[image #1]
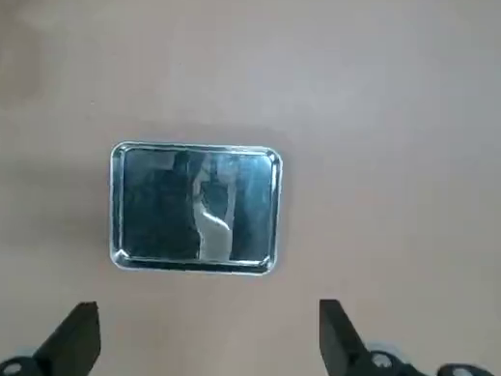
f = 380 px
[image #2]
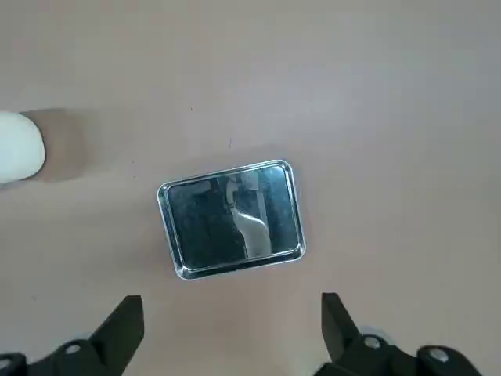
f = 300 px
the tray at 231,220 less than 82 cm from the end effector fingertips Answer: Yes
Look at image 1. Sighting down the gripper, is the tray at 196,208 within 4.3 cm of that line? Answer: No
